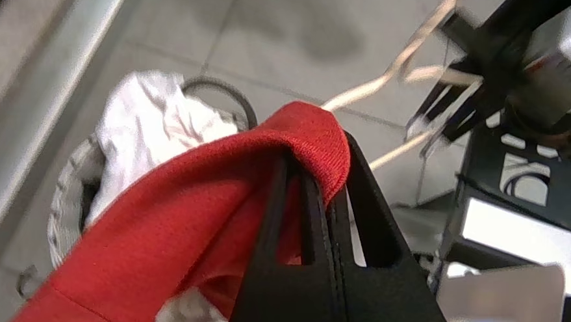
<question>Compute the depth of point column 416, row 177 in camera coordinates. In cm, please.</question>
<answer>Depth: 104.5 centimetres.</answer>
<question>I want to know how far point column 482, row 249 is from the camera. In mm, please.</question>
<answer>Close to 526 millimetres.</answer>
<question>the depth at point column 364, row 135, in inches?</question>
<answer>About 42.6 inches.</answer>
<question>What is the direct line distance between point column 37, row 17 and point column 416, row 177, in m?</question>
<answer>Best guess: 0.885 metres.</answer>
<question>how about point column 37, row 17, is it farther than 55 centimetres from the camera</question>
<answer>Yes.</answer>
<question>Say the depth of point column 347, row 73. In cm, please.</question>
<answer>Depth: 113.5 centimetres.</answer>
